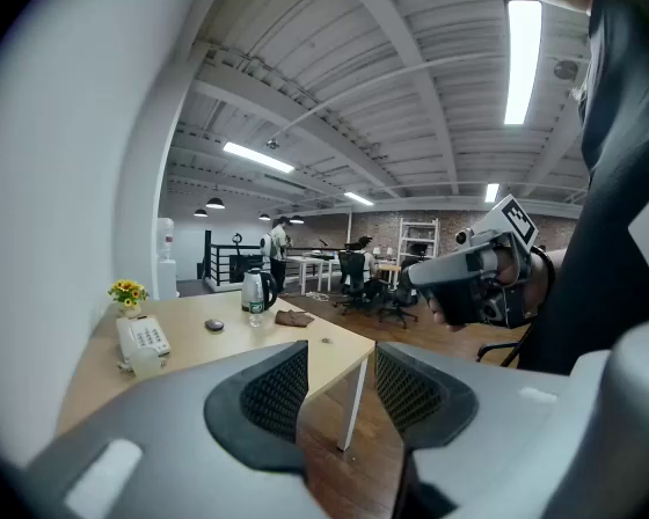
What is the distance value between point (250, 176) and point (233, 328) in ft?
16.130

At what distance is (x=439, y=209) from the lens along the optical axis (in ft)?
13.173

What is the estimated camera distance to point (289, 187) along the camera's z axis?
4.769 m

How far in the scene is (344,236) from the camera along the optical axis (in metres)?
5.398

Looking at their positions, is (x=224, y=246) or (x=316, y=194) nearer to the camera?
(x=224, y=246)

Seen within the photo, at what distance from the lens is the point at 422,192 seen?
4306 mm

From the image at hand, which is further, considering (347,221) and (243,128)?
(347,221)

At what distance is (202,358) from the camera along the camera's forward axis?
46.5 centimetres

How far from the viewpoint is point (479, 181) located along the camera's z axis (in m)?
2.553

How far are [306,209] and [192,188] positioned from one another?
374.1cm

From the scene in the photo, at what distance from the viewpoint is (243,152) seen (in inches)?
86.22

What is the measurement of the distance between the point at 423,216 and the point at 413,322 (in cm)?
319.8

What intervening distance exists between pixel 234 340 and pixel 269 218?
5.336 m

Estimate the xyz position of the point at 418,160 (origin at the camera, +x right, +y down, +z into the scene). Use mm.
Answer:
(1845, -1987, 2920)

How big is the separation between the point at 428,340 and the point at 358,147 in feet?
10.996

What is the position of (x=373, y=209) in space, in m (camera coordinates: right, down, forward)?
(1.500, -1.560, 5.131)

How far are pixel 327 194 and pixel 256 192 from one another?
2.181 m

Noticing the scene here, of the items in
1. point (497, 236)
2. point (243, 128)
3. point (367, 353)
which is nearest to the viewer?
point (497, 236)

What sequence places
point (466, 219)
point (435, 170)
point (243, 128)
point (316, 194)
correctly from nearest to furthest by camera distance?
point (243, 128) < point (435, 170) < point (466, 219) < point (316, 194)

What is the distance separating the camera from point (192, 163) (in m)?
3.595

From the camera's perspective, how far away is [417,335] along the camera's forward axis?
2.067m

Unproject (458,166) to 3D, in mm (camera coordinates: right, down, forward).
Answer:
(2618, -1875, 2669)

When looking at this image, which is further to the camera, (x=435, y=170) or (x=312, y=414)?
(x=435, y=170)
